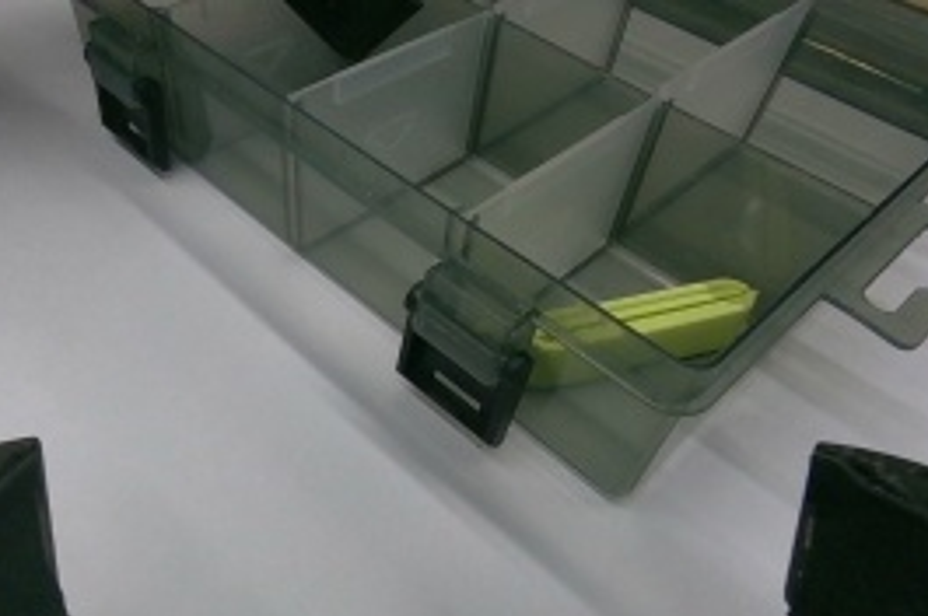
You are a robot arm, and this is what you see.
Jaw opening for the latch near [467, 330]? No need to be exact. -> It measures about 28 mm.
